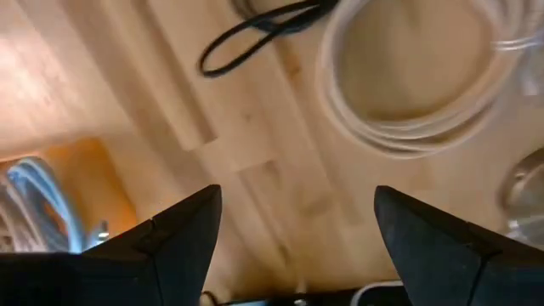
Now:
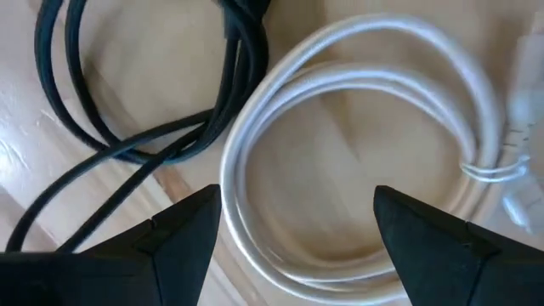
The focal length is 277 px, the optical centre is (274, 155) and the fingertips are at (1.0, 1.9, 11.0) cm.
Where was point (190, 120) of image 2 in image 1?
[308, 2]
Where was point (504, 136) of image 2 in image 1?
[528, 4]
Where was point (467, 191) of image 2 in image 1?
[496, 64]
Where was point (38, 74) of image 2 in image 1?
out of view
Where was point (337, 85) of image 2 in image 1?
out of view
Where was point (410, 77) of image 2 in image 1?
out of view
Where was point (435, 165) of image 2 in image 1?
[474, 46]
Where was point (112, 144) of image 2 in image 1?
[253, 16]
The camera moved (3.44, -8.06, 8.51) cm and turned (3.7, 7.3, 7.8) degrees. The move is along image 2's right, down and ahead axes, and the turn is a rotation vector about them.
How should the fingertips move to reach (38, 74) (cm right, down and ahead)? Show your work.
Same point in image 1: out of view, so can't triangulate
Depth ≈ 12.7 cm
Right of the camera ≈ -11.0 cm
Down from the camera ≈ -3.8 cm
From the fingertips = (right, down, depth) - fingertips = (-11.0, -3.8, 12.7) - (1.0, 1.9, 11.0) = (-12.0, -5.7, 1.7) cm
Between the fingers? no
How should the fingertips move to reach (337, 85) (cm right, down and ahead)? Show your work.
Same point in image 1: out of view, so can't triangulate
Depth ≈ 11.8 cm
Right of the camera = (x - centre x) · depth / focal length = (337 - 274) · 11.8 / 277 = 2.7 cm
Down from the camera = (y - centre y) · depth / focal length = (85 - 155) · 11.8 / 277 = -3.0 cm
From the fingertips = (right, down, depth) - fingertips = (2.7, -3.0, 11.8) - (1.0, 1.9, 11.0) = (1.7, -4.9, 0.8) cm
Between the fingers? no
